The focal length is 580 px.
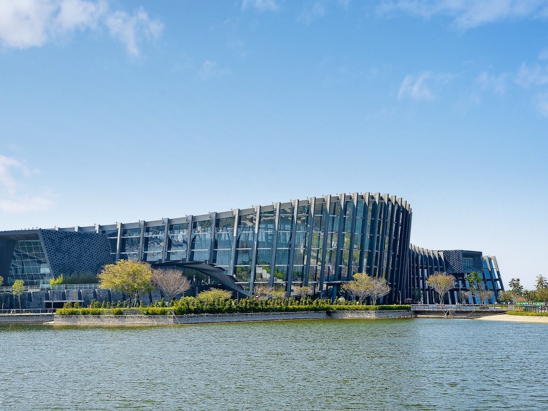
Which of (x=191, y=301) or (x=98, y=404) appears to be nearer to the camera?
(x=98, y=404)

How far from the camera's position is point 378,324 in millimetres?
71915

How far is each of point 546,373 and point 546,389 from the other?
510 centimetres

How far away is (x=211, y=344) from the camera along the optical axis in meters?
47.4

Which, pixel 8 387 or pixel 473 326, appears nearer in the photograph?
pixel 8 387

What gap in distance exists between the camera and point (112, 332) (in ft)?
201

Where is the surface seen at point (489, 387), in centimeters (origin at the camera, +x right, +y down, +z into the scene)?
(1050, 885, 2835)

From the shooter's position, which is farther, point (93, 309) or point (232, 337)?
point (93, 309)

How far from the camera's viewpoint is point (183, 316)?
7228 cm

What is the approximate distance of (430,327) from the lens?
6727 cm

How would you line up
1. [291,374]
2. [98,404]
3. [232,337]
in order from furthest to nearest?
[232,337], [291,374], [98,404]

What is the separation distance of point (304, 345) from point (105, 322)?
120 ft

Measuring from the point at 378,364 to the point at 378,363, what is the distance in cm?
22

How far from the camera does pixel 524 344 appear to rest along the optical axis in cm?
4738

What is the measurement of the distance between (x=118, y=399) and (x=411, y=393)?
13.5 m

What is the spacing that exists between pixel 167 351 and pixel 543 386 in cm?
2575

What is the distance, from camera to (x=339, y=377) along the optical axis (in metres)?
31.3

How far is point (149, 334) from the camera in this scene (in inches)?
2250

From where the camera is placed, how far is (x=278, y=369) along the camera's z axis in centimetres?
3447

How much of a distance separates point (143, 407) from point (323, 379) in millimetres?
10153

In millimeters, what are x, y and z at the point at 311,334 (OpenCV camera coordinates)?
(3692, 12632, 56903)

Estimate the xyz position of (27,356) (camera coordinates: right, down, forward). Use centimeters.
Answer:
(-1772, 1088, 4167)

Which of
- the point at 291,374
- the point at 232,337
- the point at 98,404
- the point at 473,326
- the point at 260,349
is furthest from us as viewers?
the point at 473,326
